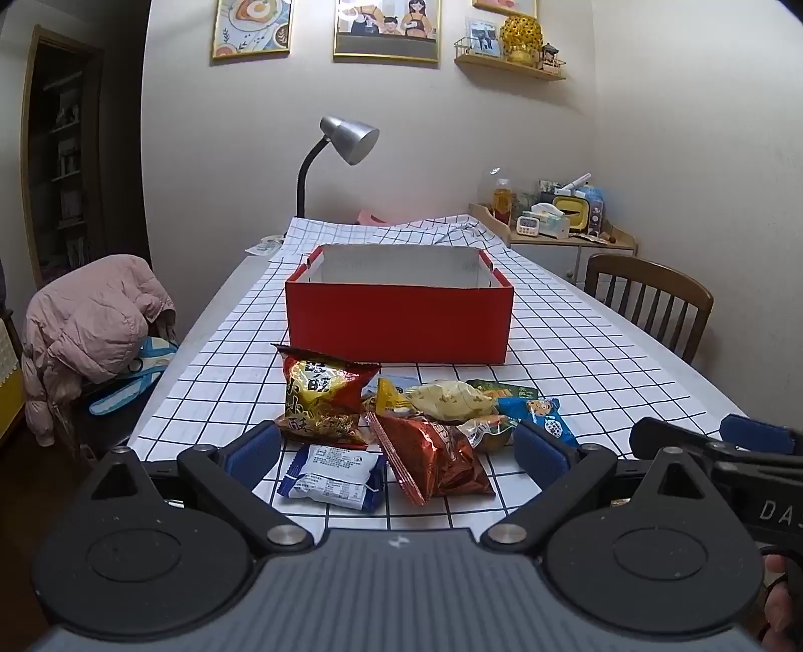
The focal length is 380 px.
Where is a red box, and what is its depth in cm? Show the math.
Pixel: (358, 302)
Opposite edges: (286, 301), (512, 306)
Size in pixels = √((512 − 286)² + (306 − 301)²) = 226 px
Real size ≈ 27.7 cm
Distance from the camera = focal length × real size / size in pixels = 380 × 27.7 / 226 = 46.6 cm
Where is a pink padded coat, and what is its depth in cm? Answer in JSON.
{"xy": [88, 322], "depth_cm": 77.5}
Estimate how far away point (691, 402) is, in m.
0.39
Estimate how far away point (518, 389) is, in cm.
41.0
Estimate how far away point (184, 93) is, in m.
1.00
